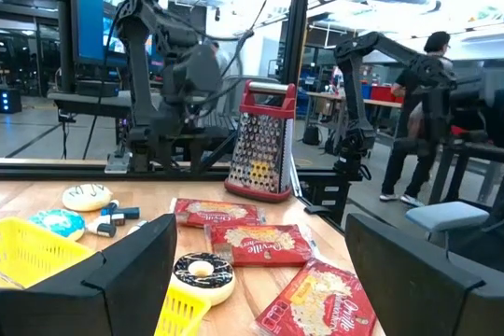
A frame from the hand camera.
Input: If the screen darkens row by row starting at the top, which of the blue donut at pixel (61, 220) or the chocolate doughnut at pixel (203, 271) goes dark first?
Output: the blue donut
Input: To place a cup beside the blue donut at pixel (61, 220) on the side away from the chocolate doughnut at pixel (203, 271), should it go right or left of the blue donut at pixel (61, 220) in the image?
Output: left
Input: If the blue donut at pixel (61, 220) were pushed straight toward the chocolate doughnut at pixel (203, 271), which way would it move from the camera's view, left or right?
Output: right
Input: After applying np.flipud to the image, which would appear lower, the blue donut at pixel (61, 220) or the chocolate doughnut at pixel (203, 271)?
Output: the blue donut
